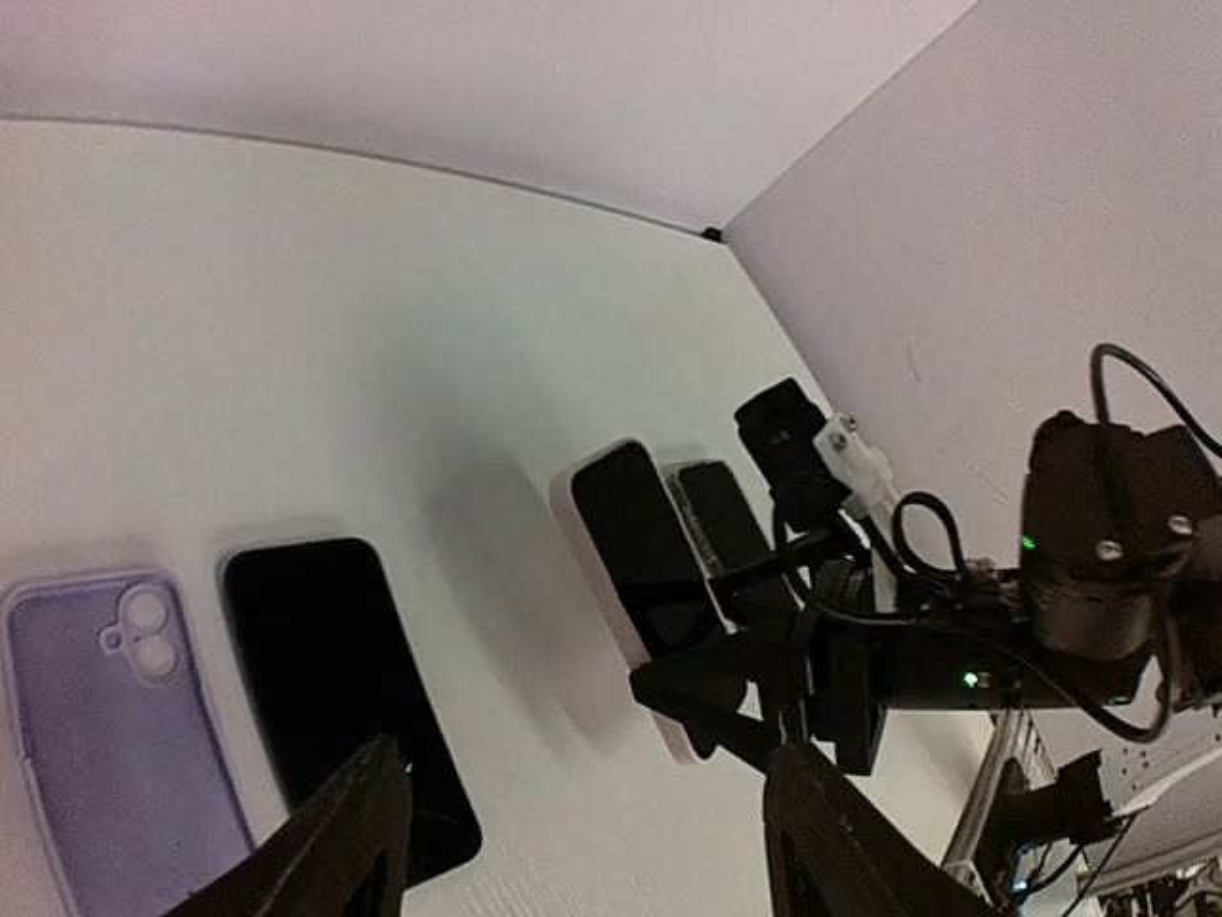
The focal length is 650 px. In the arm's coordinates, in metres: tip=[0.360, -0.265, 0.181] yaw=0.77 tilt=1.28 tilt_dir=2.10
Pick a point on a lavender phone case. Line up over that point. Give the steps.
Lavender phone case: pixel (134, 797)
Where the gripper would land: (303, 844)
Gap right in the picture ≈ -0.064 m
Gap up in the picture ≈ -0.002 m
Picture right, in the arm's axes = (cos(yaw), sin(yaw)) = (cos(0.77), sin(0.77)) = (0.718, 0.696)
Picture up, in the arm's axes = (-sin(yaw), cos(yaw)) = (-0.696, 0.718)
Move = gap right × picture right + gap up × picture up = -0.064 × (0.718, 0.696) + (-0.002) × (-0.696, 0.718) = (-0.045, -0.046) m
Goal = tip + move = (0.360, -0.265) + (-0.045, -0.046) = (0.315, -0.311) m
Length of the move = √((-0.045)² + (-0.046)²) = 0.064 m
Lined up to begin with (within 0.02 m)? 0.064 ≥ 0.02, so no
